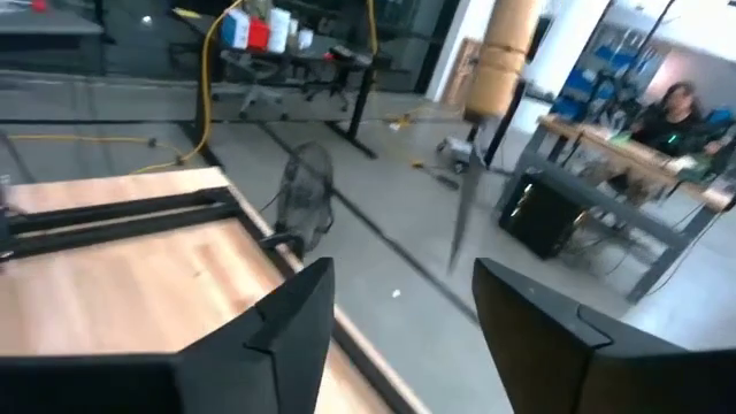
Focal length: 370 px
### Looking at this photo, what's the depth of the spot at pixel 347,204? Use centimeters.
Its depth is about 259.1 cm.

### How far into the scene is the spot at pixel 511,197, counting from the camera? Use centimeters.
288.6 cm.

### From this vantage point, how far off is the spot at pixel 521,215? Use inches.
I'd estimate 111.2 in.

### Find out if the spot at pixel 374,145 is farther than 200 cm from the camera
yes

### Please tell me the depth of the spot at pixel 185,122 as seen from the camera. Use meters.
2.898 m from the camera.

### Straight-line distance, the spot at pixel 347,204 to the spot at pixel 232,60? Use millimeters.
Straight line: 1656 mm.

